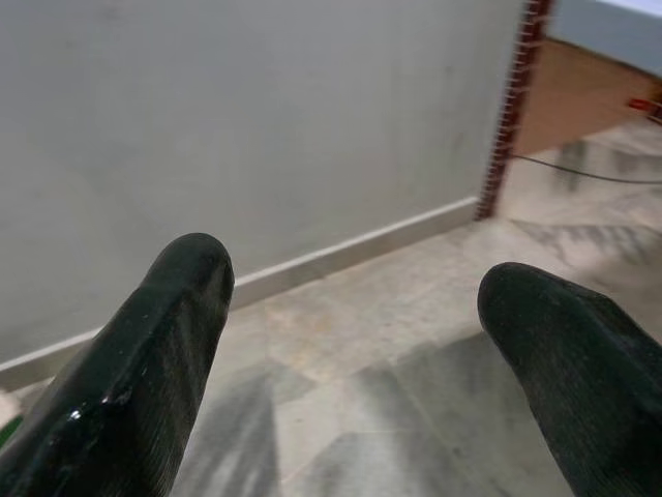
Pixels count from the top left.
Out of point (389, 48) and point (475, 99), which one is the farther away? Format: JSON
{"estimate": "point (475, 99)"}
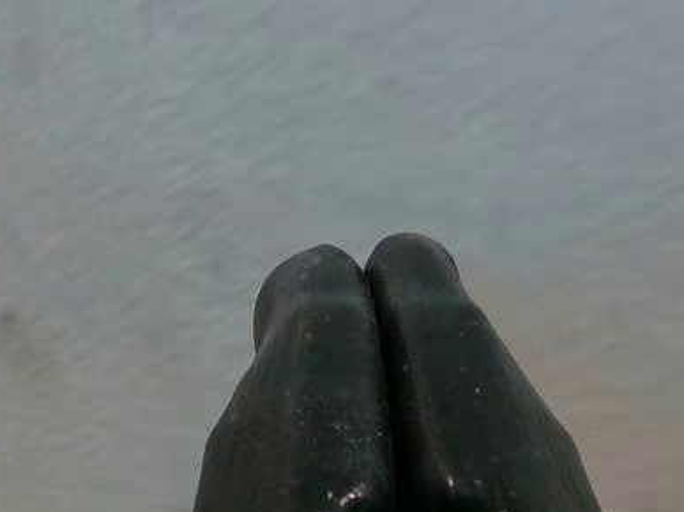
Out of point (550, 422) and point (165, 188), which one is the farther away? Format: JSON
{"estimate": "point (165, 188)"}
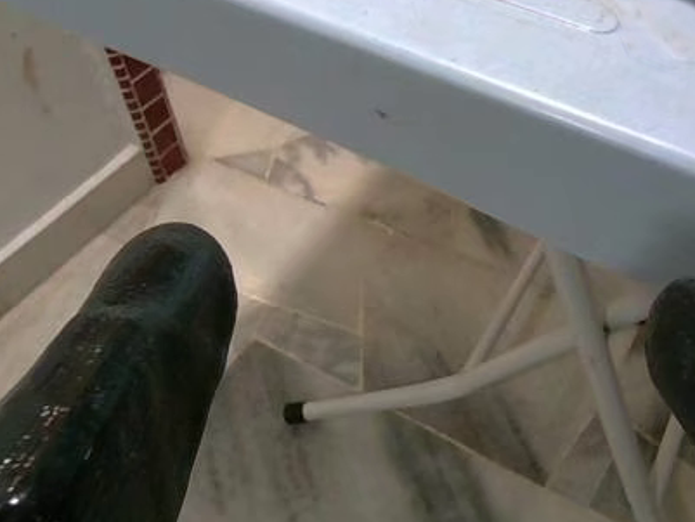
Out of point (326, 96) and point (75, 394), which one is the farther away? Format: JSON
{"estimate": "point (326, 96)"}
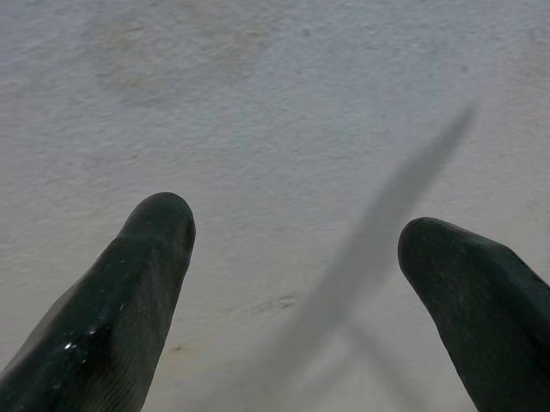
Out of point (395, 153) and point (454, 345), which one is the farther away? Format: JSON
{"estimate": "point (395, 153)"}
